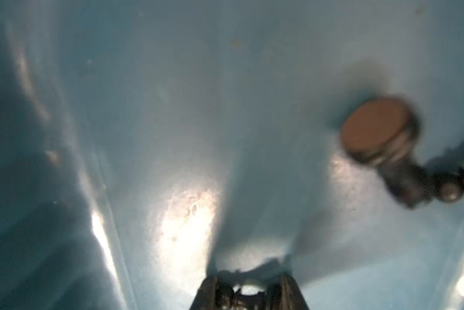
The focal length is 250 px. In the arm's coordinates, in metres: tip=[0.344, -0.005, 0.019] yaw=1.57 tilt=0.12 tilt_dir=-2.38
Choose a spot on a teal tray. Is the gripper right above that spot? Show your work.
Teal tray: pixel (184, 218)
Where the gripper would land: (246, 293)
Error right in the picture ≈ -0.023 m
Error up in the picture ≈ 0.028 m
Picture right, in the arm's axes = (cos(yaw), sin(yaw)) = (cos(1.57), sin(1.57)) = (0.001, 1.000)
Picture up, in the arm's axes = (-sin(yaw), cos(yaw)) = (-1.000, 0.001)
Move = error right × picture right + error up × picture up = -0.023 × (0.001, 1.000) + 0.028 × (-1.000, 0.001) = (-0.028, -0.023) m
Target = tip + move = (0.344, -0.005) + (-0.028, -0.023) = (0.316, -0.028) m
Length of the move = √((-0.028)² + (-0.023)²) = 0.036 m
Lined up (within 0.02 m)? 0.036 ≥ 0.02, so no
